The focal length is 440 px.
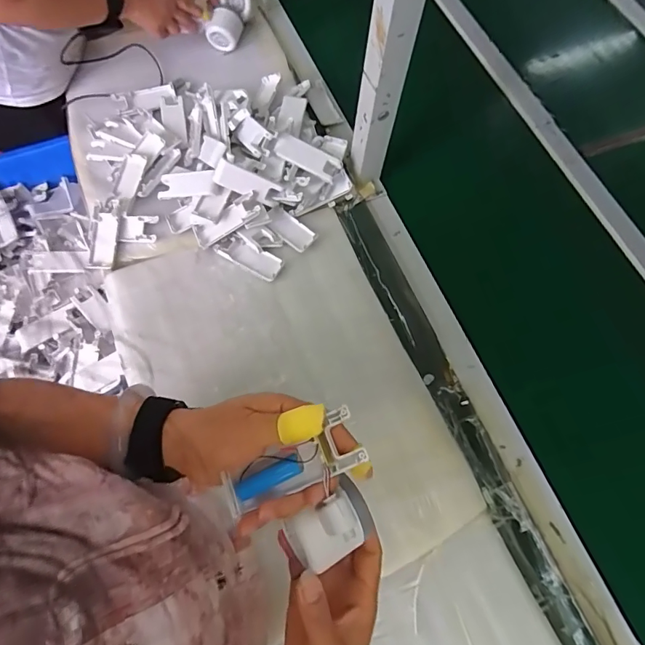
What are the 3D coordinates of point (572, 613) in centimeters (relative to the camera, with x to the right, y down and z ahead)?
(28.3, 32.8, 53.1)

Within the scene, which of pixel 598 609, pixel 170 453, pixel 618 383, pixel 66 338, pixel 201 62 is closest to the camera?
pixel 170 453

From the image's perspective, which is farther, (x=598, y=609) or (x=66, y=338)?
(x=66, y=338)

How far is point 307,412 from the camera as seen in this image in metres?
0.299

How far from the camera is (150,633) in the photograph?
0.808 ft

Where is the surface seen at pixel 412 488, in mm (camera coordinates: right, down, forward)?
(109, 201, 556)

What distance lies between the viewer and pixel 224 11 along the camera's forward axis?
72.9 cm

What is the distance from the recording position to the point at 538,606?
0.533 meters

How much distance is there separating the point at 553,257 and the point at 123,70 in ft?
2.743

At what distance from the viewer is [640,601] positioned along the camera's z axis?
1.980 ft

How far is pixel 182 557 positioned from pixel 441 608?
14.11 inches

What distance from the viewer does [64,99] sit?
741 mm

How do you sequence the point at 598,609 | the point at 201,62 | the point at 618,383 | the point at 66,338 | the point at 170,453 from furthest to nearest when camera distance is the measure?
1. the point at 201,62
2. the point at 618,383
3. the point at 66,338
4. the point at 598,609
5. the point at 170,453

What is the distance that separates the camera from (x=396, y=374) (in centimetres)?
61.1

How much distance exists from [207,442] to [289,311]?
0.343 m

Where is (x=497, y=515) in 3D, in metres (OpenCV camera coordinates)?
(0.212, 0.233, 0.558)

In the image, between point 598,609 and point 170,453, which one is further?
point 598,609

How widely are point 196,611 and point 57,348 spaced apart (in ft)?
1.661

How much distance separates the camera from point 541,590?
21.20 inches

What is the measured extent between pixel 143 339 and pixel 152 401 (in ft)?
1.079

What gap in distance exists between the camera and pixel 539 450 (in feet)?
2.502

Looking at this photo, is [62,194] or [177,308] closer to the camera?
[177,308]

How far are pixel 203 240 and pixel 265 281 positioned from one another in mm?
110
